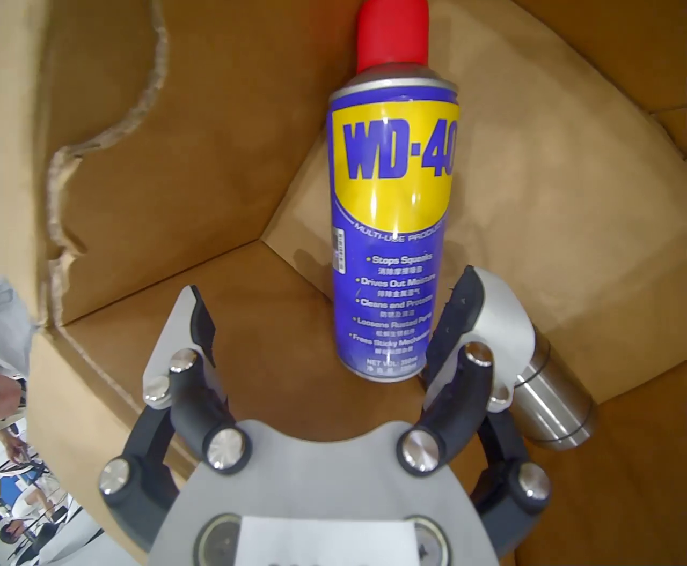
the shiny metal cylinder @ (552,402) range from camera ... 13 centimetres
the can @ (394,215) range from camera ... 12 centimetres
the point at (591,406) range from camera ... 14 centimetres
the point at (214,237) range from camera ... 16 centimetres
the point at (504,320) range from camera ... 8 centimetres
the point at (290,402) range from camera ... 14 centimetres
